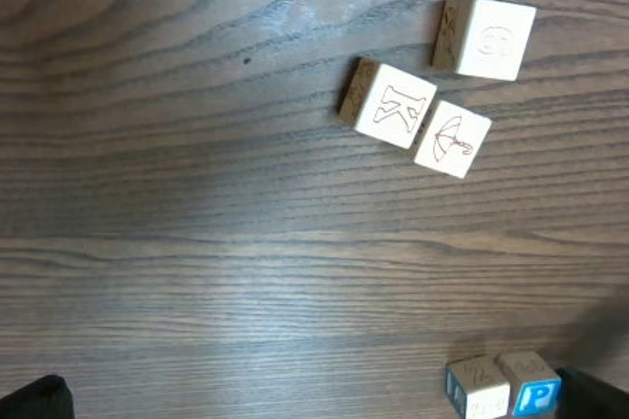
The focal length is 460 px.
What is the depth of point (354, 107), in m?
0.207
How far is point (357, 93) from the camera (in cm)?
21.0
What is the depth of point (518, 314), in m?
0.313
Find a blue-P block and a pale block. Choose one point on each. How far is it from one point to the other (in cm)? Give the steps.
Blue-P block: pixel (537, 396), depth: about 31.0 cm
Pale block: pixel (385, 105), depth: about 20.0 cm
Offset across the image: about 20.5 cm
Depth offset = 31.0 - 20.0 = 11.0 cm
Straight-line distance = sqrt(offset across the image^2 + depth offset^2) = sqrt(20.5^2 + 11.0^2) = 23.3 cm
